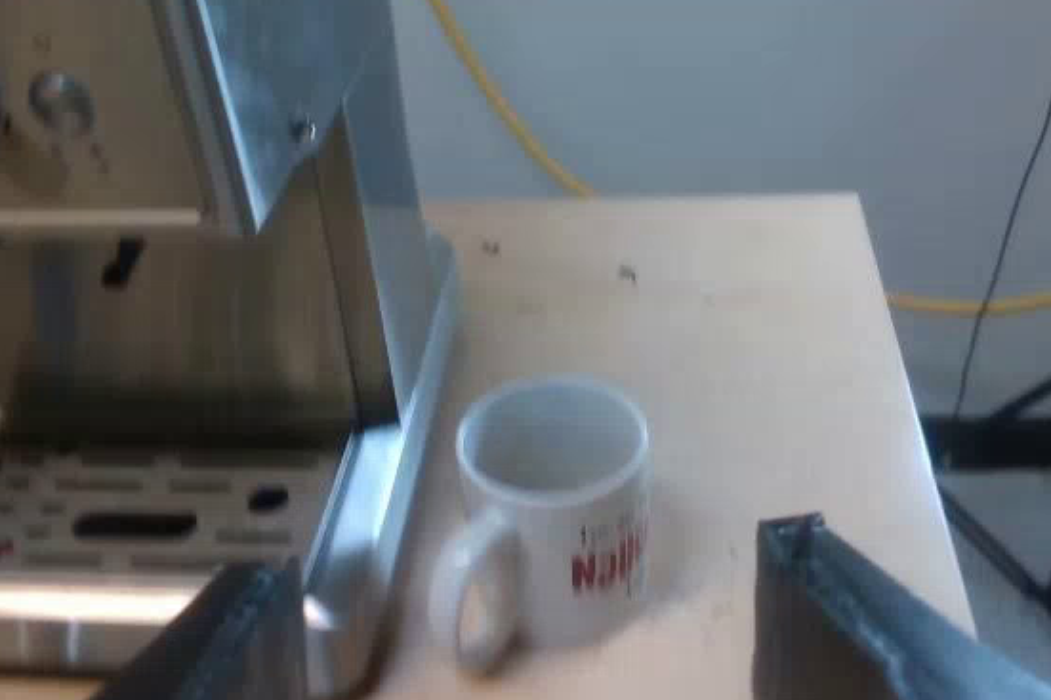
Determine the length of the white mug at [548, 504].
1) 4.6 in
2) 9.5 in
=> 1
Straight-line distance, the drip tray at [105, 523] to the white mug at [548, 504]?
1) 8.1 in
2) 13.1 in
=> 1
